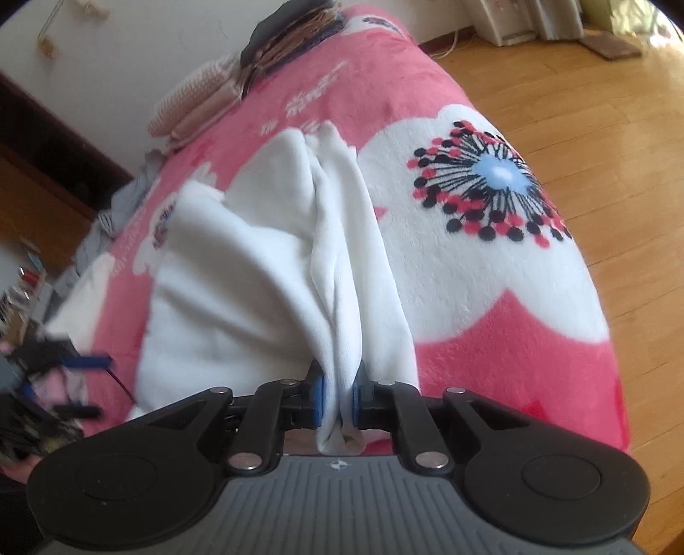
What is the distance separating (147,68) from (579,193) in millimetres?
2028

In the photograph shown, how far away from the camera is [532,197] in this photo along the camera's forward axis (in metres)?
0.184

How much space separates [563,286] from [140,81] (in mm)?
2066

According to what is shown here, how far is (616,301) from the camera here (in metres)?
0.487

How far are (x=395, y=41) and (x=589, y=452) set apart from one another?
0.561 metres

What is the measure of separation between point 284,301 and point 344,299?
32 millimetres

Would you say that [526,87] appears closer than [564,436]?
No

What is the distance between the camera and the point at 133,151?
165.1 cm

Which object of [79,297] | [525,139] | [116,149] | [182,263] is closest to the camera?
[182,263]

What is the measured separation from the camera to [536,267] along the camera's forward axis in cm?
15.5

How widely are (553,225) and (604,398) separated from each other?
11.4 cm

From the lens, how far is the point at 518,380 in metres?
0.134

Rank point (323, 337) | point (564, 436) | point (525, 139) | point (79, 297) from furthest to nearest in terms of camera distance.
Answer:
point (525, 139), point (79, 297), point (323, 337), point (564, 436)

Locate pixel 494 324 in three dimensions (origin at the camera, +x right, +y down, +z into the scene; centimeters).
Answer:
(8.0, 1.5, 15.2)

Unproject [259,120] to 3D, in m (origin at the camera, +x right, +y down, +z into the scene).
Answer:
(-0.140, -0.305, 0.490)

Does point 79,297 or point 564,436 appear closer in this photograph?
point 564,436

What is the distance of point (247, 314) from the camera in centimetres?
18.6

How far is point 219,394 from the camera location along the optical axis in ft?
0.292

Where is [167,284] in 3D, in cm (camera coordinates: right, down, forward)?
(-14.3, -0.9, 24.2)

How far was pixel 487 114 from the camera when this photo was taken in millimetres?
888

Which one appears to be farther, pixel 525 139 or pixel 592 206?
pixel 525 139

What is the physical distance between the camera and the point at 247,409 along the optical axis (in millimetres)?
82

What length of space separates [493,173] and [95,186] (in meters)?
3.093
